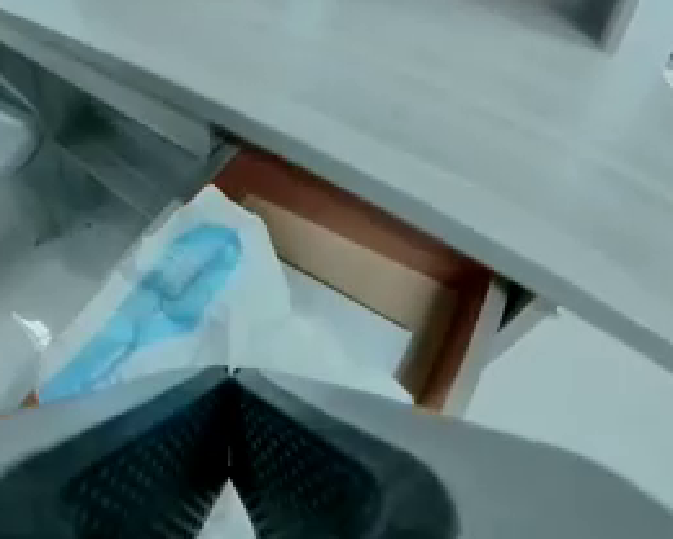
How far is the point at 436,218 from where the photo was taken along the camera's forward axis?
0.132m

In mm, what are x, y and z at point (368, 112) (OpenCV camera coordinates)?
(16, -66, 160)

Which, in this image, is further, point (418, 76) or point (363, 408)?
point (418, 76)

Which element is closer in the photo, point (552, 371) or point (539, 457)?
point (539, 457)

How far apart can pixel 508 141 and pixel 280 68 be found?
0.111 metres

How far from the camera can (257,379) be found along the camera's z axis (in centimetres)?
10.7

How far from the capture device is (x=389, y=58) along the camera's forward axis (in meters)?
0.201

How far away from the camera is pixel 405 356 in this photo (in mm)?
251

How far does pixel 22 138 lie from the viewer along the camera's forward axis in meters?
0.105

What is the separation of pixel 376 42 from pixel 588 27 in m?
0.326

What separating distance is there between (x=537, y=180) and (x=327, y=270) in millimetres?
153

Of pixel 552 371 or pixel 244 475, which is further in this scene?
pixel 552 371

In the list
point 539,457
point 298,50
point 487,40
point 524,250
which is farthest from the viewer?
point 487,40

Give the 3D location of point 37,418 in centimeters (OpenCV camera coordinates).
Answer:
(-5.9, 3.5, 6.7)

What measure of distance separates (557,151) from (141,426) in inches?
7.57

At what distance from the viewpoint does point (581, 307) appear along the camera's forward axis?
0.127 meters

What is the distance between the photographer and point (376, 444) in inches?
3.05

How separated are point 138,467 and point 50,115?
90.0 cm

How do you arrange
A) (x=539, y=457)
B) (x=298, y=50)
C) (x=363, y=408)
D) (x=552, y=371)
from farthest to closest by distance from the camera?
1. (x=552, y=371)
2. (x=298, y=50)
3. (x=363, y=408)
4. (x=539, y=457)

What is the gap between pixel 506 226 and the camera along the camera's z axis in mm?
133

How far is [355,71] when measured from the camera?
18.2 cm

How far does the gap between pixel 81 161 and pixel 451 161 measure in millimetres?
864

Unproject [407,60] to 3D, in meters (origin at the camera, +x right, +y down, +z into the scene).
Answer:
(0.044, -0.114, 0.203)
